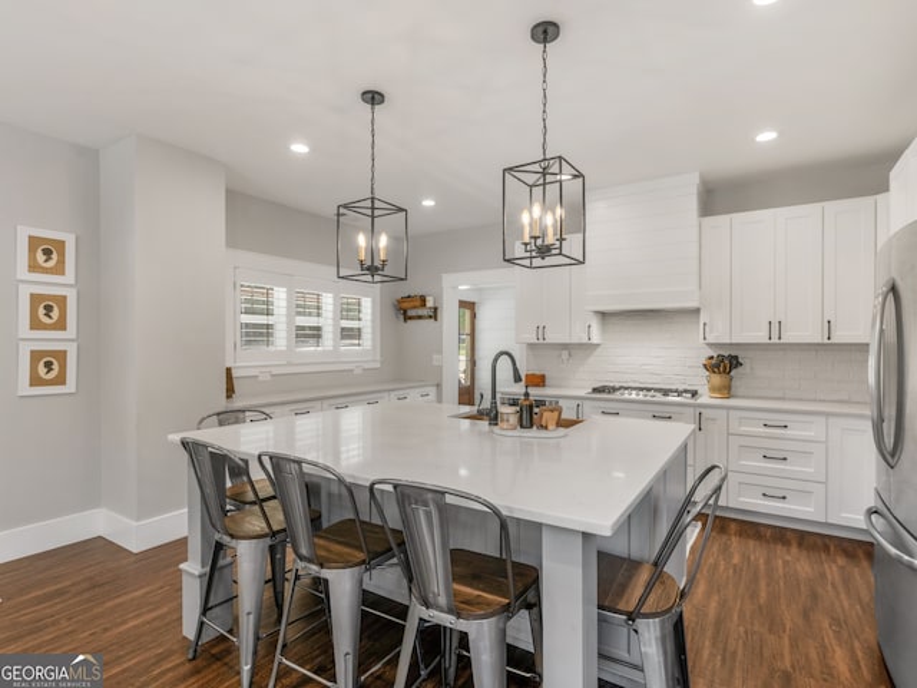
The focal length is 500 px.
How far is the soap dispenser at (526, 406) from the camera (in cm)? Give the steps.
Edges: (525, 388), (526, 429)
Physical span ~ 20.1 cm
Span in the image = sqrt((526 - 525)**2 + (429 - 388)**2) = 41 px
Distance from the camera = focal length * physical span / span in the image = 500 * 20.1 / 41 = 245.1 cm
